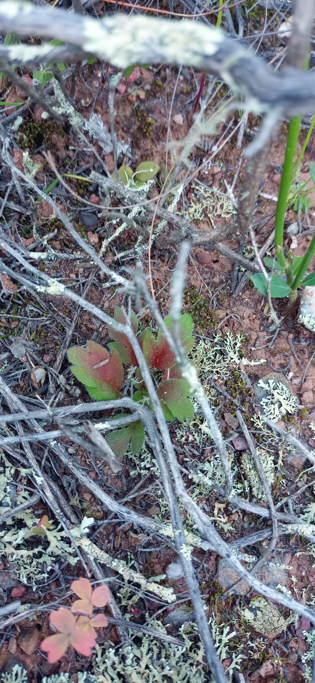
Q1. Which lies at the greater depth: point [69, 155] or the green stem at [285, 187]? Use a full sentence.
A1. Of point [69, 155] and the green stem at [285, 187], the one with the larger depth is point [69, 155].

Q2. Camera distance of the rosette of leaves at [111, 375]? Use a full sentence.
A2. The camera sees the rosette of leaves at [111, 375] at a depth of 0.287m.

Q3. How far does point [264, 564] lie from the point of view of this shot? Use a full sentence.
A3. Looking through the camera, point [264, 564] is about 0.289m away.

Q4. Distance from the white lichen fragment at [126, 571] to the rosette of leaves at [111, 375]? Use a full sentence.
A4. The direct distance between the rosette of leaves at [111, 375] and the white lichen fragment at [126, 571] works out to 0.118m.

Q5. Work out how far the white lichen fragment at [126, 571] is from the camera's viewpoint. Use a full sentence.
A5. The white lichen fragment at [126, 571] has a depth from the camera of 0.276m.

